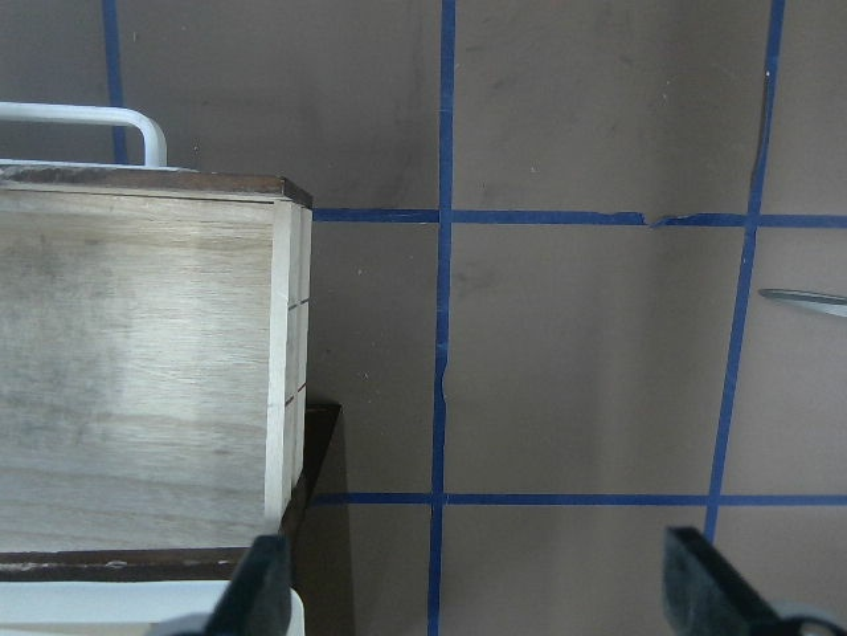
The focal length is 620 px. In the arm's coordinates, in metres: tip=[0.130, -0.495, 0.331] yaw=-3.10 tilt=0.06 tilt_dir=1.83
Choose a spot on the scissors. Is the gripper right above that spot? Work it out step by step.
Scissors: at (800, 300)
Spot straight below the gripper: (438, 323)
Gap right in the picture ≈ 0.289 m
Gap up in the picture ≈ 0.012 m
Picture right, in the arm's axes = (cos(yaw), sin(yaw)) = (cos(-3.10), sin(-3.10)) = (-0.999, -0.042)
Picture up, in the arm's axes = (-sin(yaw), cos(yaw)) = (0.042, -0.999)
Move = gap right × picture right + gap up × picture up = 0.289 × (-0.999, -0.042) + 0.012 × (0.042, -0.999) = (-0.288, -0.024) m
Target = tip + move = (0.130, -0.495) + (-0.288, -0.024) = (-0.158, -0.519) m
Distance to move = √((-0.288)² + (-0.024)²) = 0.289 m
Lined up (within 0.02 m)? 0.289 ≥ 0.02, so no
